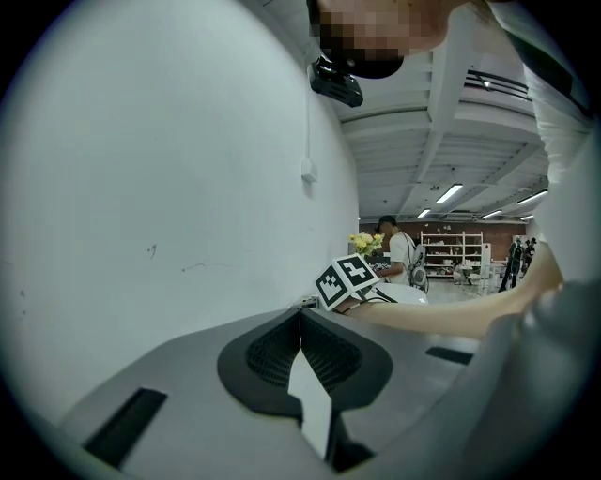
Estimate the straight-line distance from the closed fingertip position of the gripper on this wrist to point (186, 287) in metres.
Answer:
0.251

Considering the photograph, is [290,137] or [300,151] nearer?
[290,137]

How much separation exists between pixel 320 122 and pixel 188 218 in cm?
105.2

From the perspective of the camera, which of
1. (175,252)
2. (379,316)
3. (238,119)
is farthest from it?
(238,119)

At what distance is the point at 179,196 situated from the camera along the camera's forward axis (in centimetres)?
20.9

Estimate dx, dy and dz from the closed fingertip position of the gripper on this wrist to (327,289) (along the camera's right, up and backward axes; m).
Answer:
(0.038, -0.030, -0.116)

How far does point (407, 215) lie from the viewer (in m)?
4.523

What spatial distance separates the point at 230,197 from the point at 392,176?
137.10 inches

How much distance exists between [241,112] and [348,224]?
1422mm

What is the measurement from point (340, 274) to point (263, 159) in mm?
389

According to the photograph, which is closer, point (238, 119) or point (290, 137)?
point (238, 119)

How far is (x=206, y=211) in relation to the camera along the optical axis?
0.846 ft

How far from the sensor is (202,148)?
9.23 inches

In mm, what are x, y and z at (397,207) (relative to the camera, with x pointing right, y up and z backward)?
(3512, 1126, -4429)

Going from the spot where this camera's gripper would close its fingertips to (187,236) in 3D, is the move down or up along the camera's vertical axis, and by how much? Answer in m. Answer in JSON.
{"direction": "up", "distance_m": 0.058}

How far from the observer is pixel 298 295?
579 millimetres

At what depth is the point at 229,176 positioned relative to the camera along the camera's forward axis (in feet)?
0.987

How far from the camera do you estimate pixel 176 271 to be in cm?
20.5

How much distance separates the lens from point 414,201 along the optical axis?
3500 millimetres

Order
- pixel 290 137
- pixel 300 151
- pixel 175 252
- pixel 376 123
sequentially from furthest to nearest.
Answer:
1. pixel 376 123
2. pixel 300 151
3. pixel 290 137
4. pixel 175 252

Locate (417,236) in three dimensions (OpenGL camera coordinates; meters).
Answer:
(4.457, 0.088, -4.466)

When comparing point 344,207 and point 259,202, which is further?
point 344,207

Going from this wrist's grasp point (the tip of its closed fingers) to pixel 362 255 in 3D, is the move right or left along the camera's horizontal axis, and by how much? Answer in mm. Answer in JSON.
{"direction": "right", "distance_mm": 335}

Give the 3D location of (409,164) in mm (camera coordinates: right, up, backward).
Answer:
(2107, 1426, -2122)

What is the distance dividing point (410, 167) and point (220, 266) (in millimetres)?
3375

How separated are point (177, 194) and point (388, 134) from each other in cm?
243.4

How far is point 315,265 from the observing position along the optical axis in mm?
732
